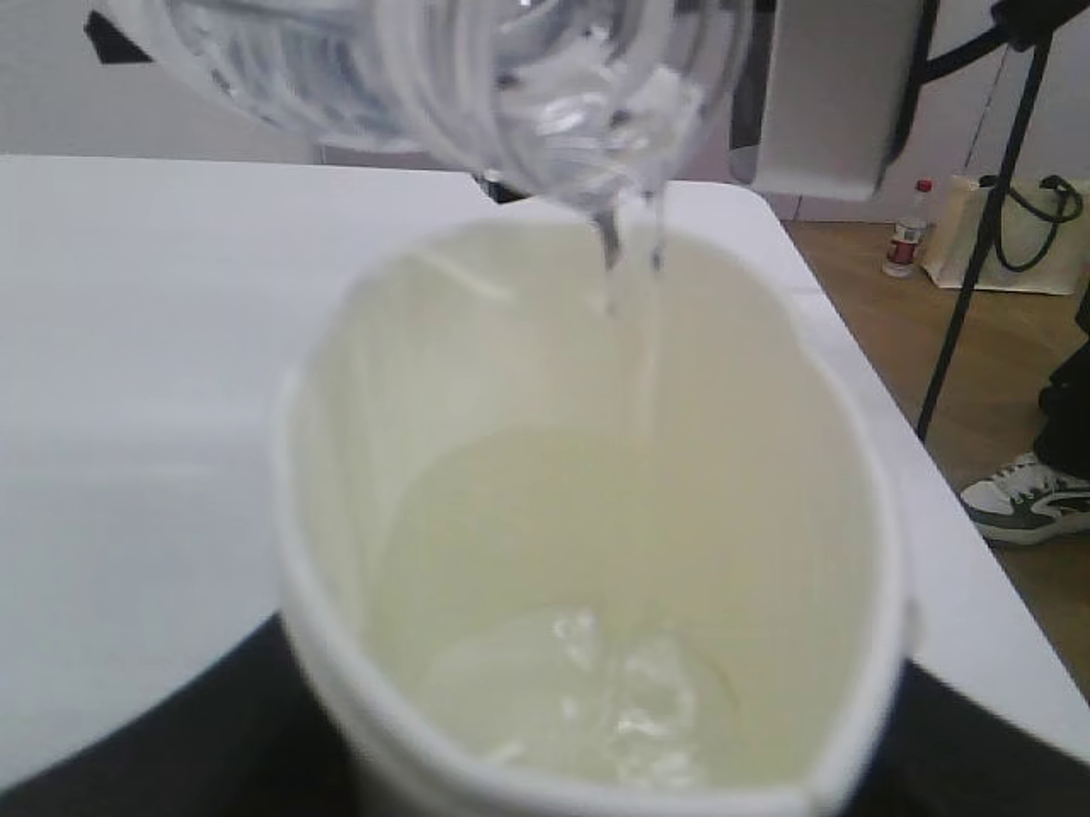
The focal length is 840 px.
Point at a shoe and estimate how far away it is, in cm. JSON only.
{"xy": [1027, 502], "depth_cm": 113.9}
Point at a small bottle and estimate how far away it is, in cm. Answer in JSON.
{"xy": [910, 228], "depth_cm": 184.5}
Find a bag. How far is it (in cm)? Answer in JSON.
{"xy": [1043, 245], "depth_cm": 176.6}
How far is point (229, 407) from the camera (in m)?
0.303
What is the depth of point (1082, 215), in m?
1.730
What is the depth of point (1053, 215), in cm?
173.9
